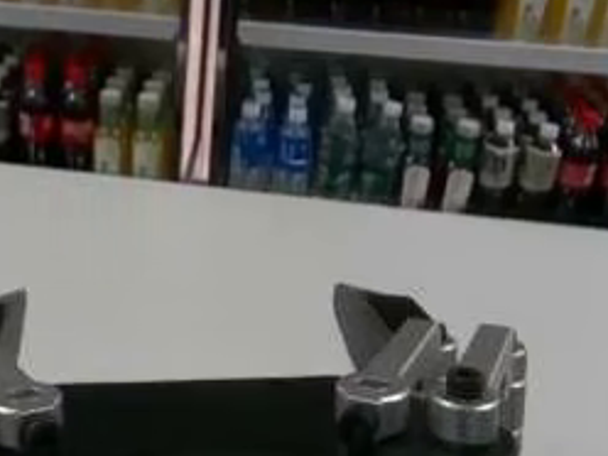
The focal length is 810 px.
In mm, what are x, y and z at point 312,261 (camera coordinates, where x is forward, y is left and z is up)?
(522, -3, -21)

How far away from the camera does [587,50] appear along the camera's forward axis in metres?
1.364

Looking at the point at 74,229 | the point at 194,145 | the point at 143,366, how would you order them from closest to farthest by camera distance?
1. the point at 143,366
2. the point at 74,229
3. the point at 194,145

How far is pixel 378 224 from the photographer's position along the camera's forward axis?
57.5 cm

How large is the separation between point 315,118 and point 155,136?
0.295 metres

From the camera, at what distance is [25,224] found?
513mm

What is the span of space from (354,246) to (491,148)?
3.124 ft

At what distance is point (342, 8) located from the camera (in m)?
1.374

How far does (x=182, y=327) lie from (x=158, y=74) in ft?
3.758

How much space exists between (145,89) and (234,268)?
40.90 inches

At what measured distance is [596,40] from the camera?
138.1 cm

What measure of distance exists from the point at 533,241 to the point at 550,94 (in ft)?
3.550

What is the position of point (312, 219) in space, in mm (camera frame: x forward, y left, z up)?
(569, -4, 7)

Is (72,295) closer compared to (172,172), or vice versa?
(72,295)

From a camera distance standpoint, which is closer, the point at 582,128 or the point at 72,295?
the point at 72,295

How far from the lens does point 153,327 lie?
44.0 cm

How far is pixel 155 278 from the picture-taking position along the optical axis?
480mm

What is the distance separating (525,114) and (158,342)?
4.051ft

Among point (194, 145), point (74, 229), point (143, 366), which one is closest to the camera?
point (143, 366)

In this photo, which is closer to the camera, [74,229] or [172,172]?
[74,229]

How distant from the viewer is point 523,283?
1.753ft

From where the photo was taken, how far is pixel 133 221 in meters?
0.533

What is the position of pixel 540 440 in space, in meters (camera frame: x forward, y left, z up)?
(0.412, -0.112, -0.102)
